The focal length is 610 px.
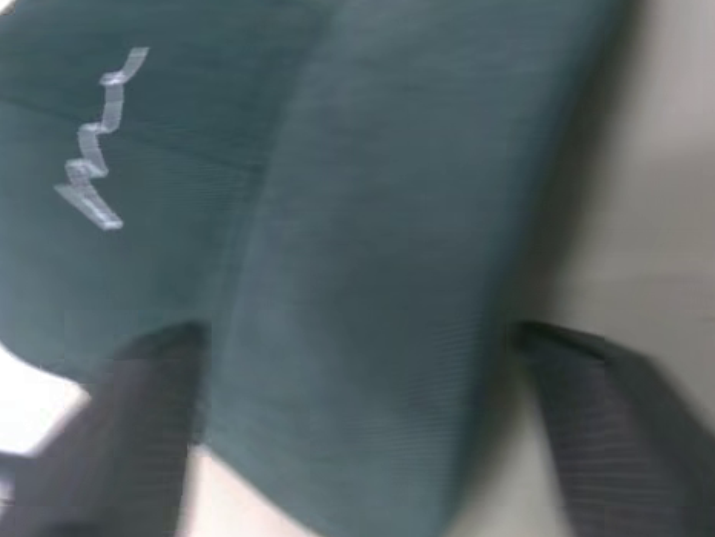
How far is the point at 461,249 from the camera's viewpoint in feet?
0.340

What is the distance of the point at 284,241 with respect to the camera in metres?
0.134

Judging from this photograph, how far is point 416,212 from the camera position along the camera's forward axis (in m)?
0.112

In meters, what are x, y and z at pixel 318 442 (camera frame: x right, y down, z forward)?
(-0.008, 0.036, 0.125)

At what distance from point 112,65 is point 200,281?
65mm

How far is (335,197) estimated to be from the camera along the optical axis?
127mm

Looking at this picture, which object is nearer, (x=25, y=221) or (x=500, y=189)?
(x=500, y=189)

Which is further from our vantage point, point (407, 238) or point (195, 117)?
point (195, 117)

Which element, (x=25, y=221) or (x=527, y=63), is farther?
(x=25, y=221)

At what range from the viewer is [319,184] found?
13.2 cm

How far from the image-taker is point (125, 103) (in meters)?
0.156

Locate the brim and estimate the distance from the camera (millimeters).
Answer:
(356, 303), 114 millimeters

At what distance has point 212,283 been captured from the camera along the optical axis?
15.1 centimetres

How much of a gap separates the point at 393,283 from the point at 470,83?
4.1 centimetres

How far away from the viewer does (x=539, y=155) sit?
0.104 m

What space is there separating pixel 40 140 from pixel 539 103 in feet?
0.421

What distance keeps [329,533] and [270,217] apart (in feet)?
0.240

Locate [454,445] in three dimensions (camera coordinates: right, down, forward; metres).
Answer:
(0.016, 0.029, 0.101)
